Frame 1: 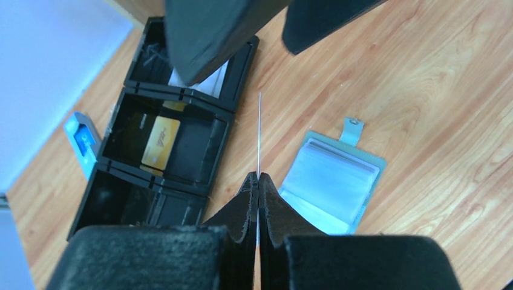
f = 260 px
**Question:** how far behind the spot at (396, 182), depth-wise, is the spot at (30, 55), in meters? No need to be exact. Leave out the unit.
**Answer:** 0.20

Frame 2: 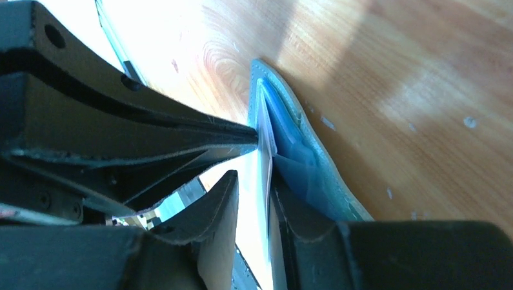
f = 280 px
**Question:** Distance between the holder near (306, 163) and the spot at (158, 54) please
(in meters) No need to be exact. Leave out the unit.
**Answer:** 0.25

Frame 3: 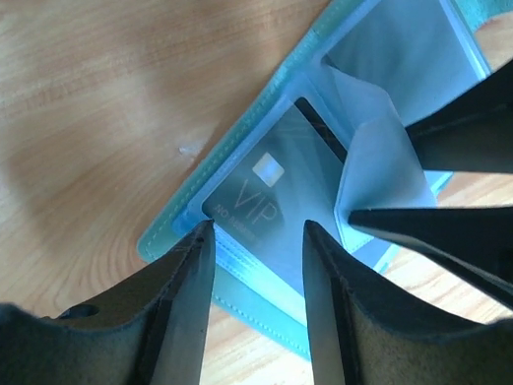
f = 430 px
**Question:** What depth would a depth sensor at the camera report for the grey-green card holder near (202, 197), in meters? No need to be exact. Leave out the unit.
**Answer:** 0.15

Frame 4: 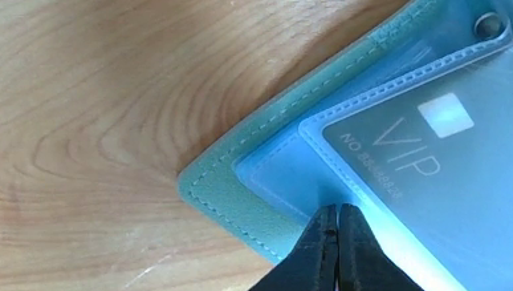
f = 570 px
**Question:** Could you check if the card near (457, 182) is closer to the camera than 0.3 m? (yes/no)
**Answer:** yes

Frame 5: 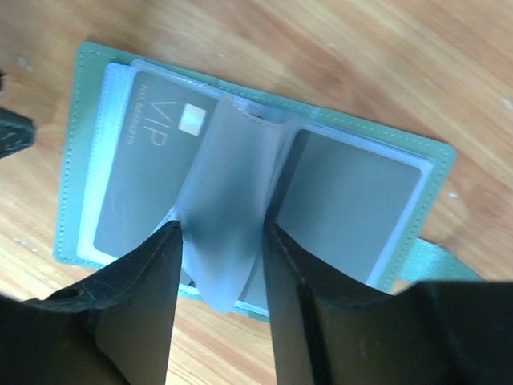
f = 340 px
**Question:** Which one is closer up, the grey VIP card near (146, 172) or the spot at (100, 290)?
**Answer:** spot at (100, 290)

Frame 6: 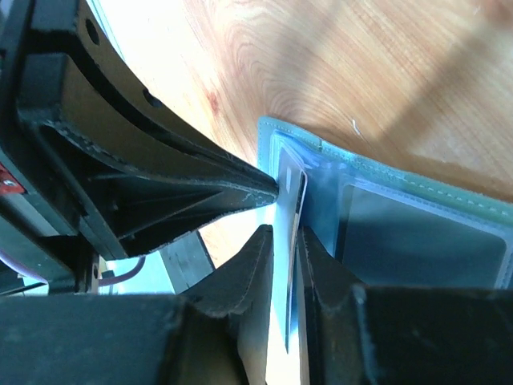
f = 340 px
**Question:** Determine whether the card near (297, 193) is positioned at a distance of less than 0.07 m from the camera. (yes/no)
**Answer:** no

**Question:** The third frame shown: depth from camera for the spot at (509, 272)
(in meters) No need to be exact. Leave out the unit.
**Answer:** 0.10

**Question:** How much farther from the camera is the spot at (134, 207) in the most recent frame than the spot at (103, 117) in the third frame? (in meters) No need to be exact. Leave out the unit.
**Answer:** 0.02

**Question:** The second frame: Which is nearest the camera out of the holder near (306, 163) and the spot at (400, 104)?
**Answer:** spot at (400, 104)

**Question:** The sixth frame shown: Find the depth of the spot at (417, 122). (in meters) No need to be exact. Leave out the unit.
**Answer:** 0.12

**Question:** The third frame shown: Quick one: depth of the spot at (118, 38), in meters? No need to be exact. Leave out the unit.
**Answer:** 0.13

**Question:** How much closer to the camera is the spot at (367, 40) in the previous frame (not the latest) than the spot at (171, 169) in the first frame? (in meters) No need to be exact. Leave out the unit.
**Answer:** 0.28

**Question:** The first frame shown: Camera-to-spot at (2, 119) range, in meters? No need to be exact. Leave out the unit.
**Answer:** 0.53

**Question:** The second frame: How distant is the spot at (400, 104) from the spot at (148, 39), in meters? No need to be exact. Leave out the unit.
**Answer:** 0.31

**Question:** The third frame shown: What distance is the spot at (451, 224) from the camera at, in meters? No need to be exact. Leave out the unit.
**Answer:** 0.12

